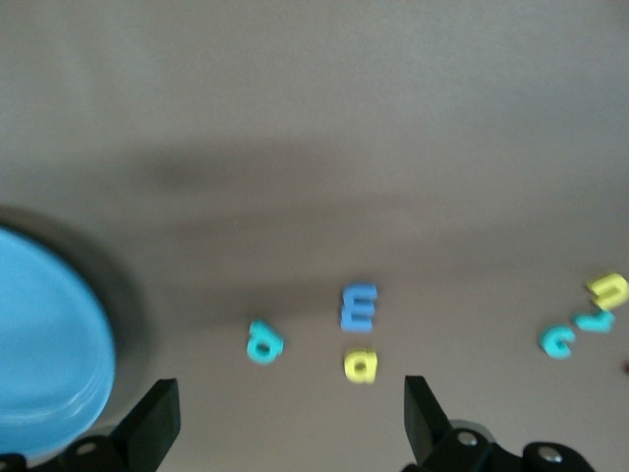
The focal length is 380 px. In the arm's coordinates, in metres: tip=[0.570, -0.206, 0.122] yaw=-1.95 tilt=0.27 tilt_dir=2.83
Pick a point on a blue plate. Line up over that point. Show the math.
Blue plate: at (57, 354)
Where the gripper would land: (299, 268)
Error right in the picture ≈ -0.187 m
Error up in the picture ≈ -0.063 m
Picture right, in the arm's axes = (cos(yaw), sin(yaw)) = (cos(-1.95), sin(-1.95)) = (-0.370, -0.929)
Picture up, in the arm's axes = (-sin(yaw), cos(yaw)) = (0.929, -0.370)
Move = error right * picture right + error up * picture up = -0.187 * (-0.370, -0.929) + (-0.063) * (0.929, -0.370) = (0.011, 0.197) m
New position = tip + move = (0.570, -0.206) + (0.011, 0.197) = (0.581, -0.009) m
Length of the move = sqrt(0.011^2 + 0.197^2) = 0.197 m
Lined up before moving (within 0.02 m)? 0.197 >= 0.02, so no
